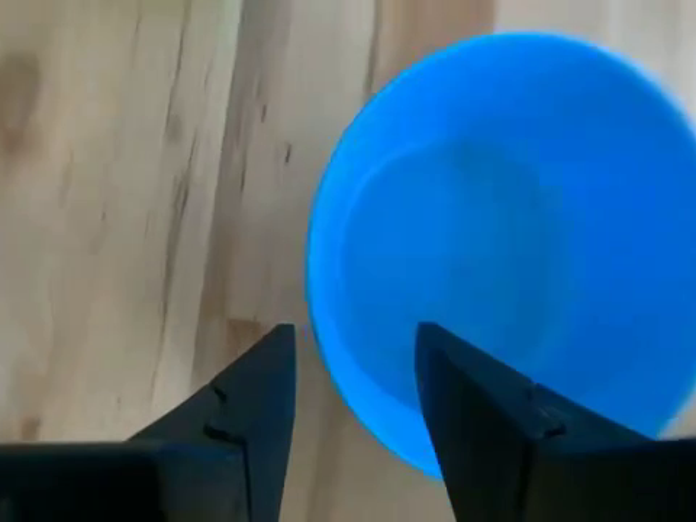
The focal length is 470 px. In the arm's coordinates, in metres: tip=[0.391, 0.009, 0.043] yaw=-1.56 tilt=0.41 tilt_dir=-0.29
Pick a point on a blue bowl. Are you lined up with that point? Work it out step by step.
Blue bowl: at (518, 224)
Going straight down, the gripper lands at: (331, 323)
Offset right in the picture ≈ 0.066 m
Offset up in the picture ≈ 0.034 m
Picture right, in the arm's axes = (cos(yaw), sin(yaw)) = (cos(-1.56), sin(-1.56)) = (0.011, -1.000)
Picture up, in the arm's axes = (-sin(yaw), cos(yaw)) = (1.000, 0.011)
Move = offset right × picture right + offset up × picture up = 0.066 × (0.011, -1.000) + 0.034 × (1.000, 0.011) = (0.035, -0.066) m
New position = tip + move = (0.391, 0.009) + (0.035, -0.066) = (0.426, -0.057) m
Length of the move = √(0.035² + (-0.066)²) = 0.075 m
Lined up (within 0.02 m)? 0.075 ≥ 0.02, so no
